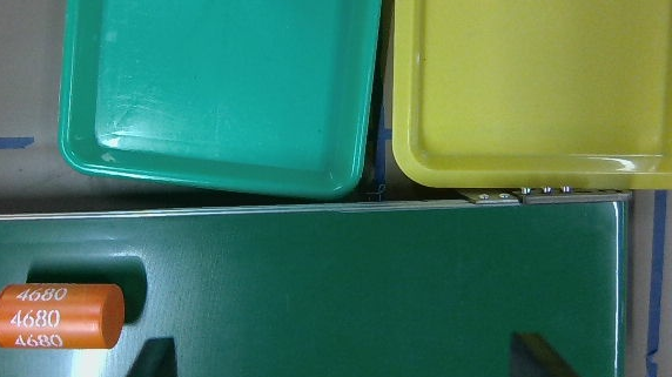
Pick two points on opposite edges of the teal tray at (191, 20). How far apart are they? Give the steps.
True span ≈ 25.1 cm
Opposite edges: (67, 11), (376, 35)
Span in pixels = √((376 − 67)² + (35 − 11)²) = 310 px
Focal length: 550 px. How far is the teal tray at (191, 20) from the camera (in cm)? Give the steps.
Distance from the camera = focal length × true span / span in pixels = 550 × 25.1 / 310 = 44.5 cm
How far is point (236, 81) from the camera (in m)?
0.464
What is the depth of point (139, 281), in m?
0.414
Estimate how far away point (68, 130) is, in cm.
45.1
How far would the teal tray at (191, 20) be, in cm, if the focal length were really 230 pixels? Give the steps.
Distance from the camera = focal length × true span / span in pixels = 230 × 25.1 / 310 = 18.6 cm
